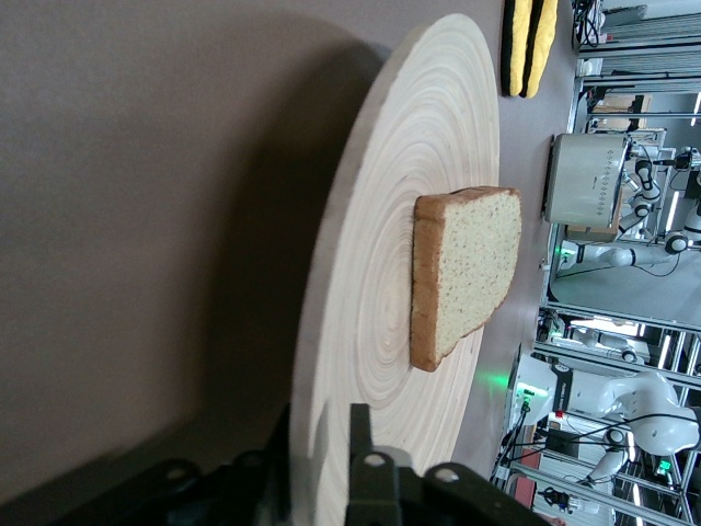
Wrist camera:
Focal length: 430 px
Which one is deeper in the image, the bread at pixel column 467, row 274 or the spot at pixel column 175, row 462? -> The bread at pixel column 467, row 274.
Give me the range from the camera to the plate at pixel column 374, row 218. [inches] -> About 7.3 inches.
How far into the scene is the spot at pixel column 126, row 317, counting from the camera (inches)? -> About 4.4 inches.
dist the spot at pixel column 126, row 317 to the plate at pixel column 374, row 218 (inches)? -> About 4.2 inches.
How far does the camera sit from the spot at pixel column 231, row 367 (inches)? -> About 6.0 inches.
